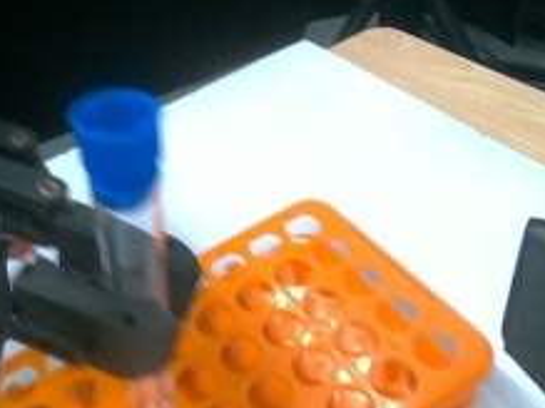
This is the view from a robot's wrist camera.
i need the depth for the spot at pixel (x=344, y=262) 267 mm
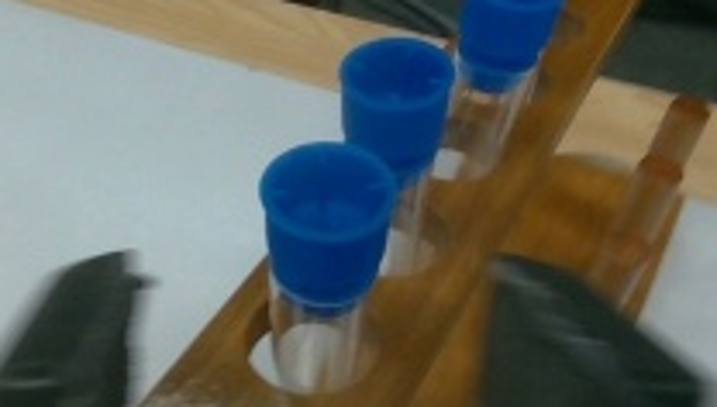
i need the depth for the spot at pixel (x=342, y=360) 112 mm
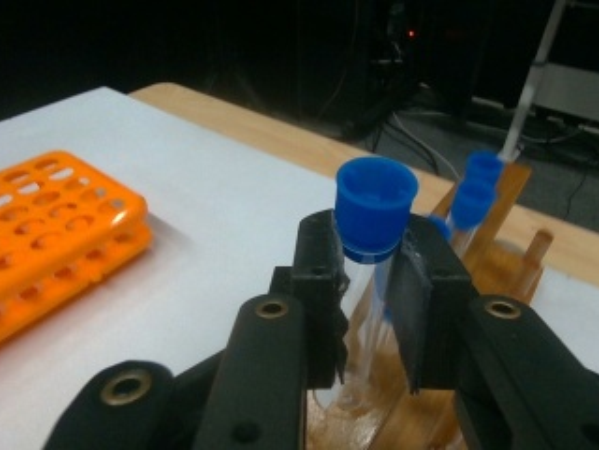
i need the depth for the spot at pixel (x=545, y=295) 281 mm
